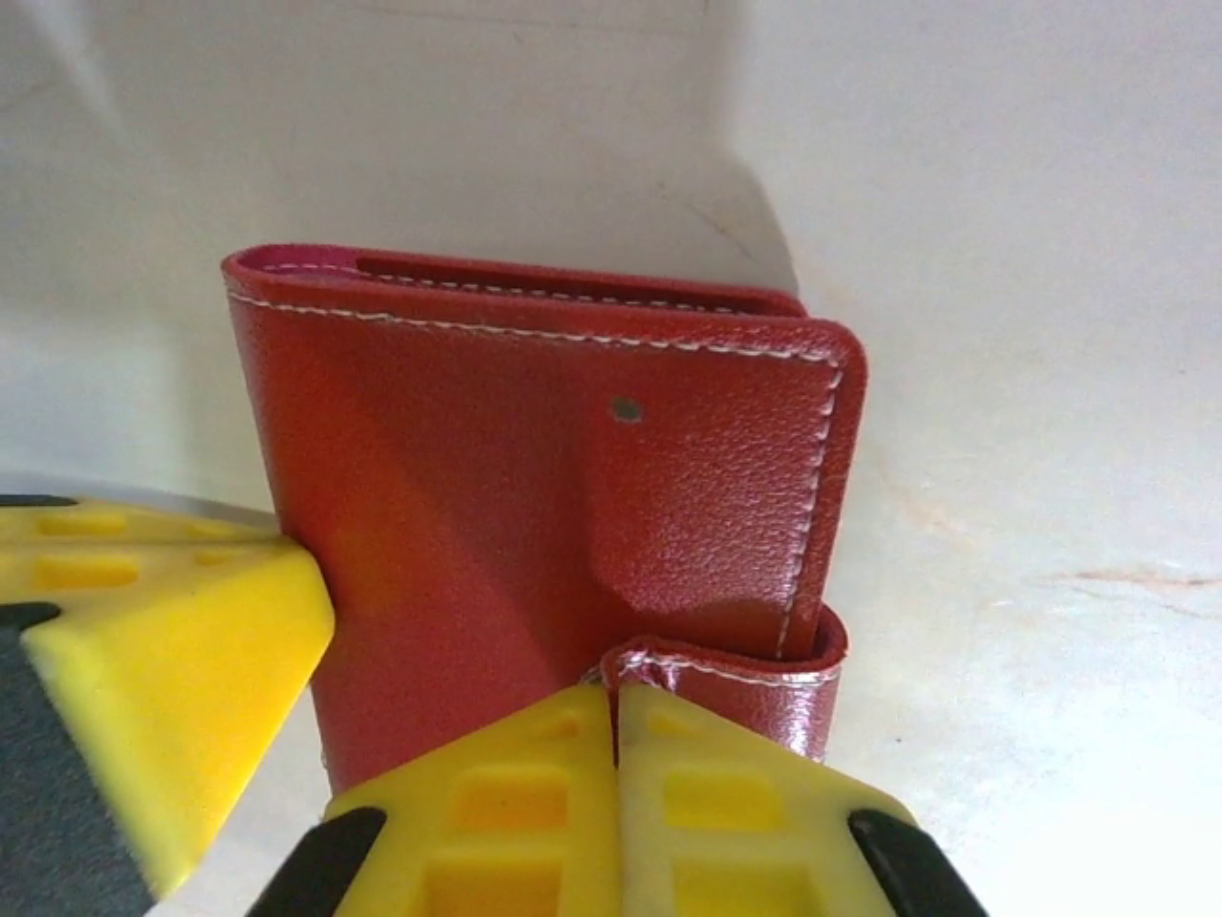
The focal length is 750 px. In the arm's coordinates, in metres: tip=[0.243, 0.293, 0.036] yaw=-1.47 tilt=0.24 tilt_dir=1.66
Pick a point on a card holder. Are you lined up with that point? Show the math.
Card holder: pixel (516, 478)
Where the gripper would land: (652, 619)
Error right in the picture ≈ -0.014 m
Error up in the picture ≈ 0.031 m
Picture right, in the arm's axes = (cos(yaw), sin(yaw)) = (cos(-1.47), sin(-1.47)) = (0.101, -0.995)
Picture up, in the arm's axes = (-sin(yaw), cos(yaw)) = (0.995, 0.101)
Move = error right · picture right + error up · picture up = -0.014 · (0.101, -0.995) + 0.031 · (0.995, 0.101) = (0.029, 0.017) m
Target = tip + move = (0.243, 0.293) + (0.029, 0.017) = (0.272, 0.310) m
Length of the move = √(0.029² + 0.017²) = 0.034 m
Lined up (within 0.02 m)? 0.034 ≥ 0.02, so no
